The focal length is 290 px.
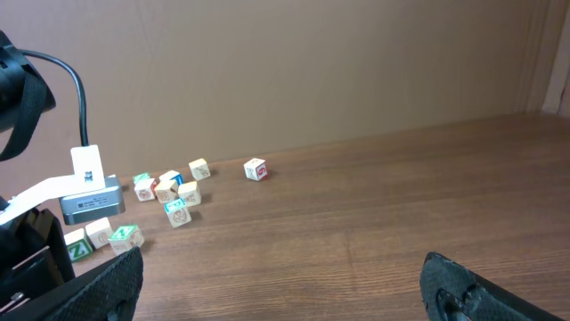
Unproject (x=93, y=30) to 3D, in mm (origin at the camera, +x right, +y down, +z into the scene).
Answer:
(-345, -237, 524)

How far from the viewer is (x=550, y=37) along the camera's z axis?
0.55 meters

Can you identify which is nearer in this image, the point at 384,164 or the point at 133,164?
the point at 384,164

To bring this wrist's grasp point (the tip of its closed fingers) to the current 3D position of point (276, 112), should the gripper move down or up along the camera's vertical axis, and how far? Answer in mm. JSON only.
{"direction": "up", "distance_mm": 133}

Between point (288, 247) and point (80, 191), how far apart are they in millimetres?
235

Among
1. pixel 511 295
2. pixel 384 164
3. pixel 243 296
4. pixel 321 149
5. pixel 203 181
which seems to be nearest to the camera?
pixel 511 295

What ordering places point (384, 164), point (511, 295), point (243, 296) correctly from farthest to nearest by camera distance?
1. point (384, 164)
2. point (243, 296)
3. point (511, 295)

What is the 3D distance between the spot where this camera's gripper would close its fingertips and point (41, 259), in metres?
0.19

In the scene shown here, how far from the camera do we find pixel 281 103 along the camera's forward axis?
1.945ft

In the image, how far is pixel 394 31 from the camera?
53.6 centimetres

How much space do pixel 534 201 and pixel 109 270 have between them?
1.522ft

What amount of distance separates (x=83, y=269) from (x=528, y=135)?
74.9 cm

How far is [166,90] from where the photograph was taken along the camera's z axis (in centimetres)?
57.7

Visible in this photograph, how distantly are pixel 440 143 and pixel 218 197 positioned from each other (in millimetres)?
421

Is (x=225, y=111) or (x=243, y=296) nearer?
(x=243, y=296)

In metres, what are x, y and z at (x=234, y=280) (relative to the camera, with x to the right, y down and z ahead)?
(-0.055, 0.138, 0.332)

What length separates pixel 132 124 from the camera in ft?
1.99

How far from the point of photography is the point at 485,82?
0.58m

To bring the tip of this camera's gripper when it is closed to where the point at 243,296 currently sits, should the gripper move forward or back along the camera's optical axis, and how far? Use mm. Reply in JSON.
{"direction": "forward", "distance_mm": 215}

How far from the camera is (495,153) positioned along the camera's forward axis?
0.48 m

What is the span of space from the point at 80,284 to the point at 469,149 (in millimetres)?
577

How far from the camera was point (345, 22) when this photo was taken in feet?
1.73

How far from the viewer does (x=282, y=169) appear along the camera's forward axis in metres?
0.55

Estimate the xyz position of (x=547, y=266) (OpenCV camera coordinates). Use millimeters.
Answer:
(259, 103, 280)

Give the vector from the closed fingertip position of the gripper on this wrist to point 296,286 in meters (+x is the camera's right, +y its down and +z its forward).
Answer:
(0.015, 0.101, 0.215)

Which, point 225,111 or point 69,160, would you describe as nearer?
point 225,111

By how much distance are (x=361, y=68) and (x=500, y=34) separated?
0.27 metres
